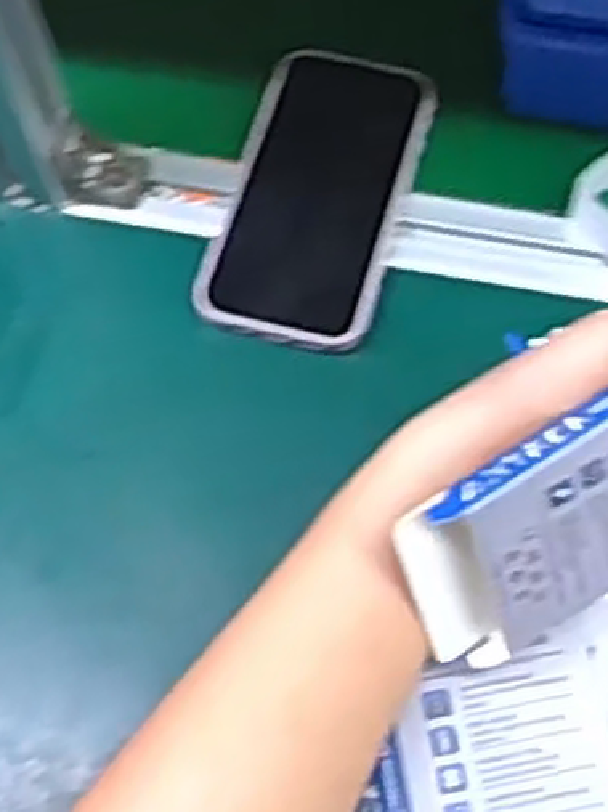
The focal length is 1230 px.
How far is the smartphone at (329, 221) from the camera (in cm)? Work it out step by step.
Edge pixels: (357, 59), (271, 340)
True size across the line of sight ≈ 13.3 cm
Size in the image = √((357 − 271)² + (340 − 59)²) = 294 px
Distance from the camera = focal length × true size / size in the image = 1230 × 13.3 / 294 = 55.6 cm
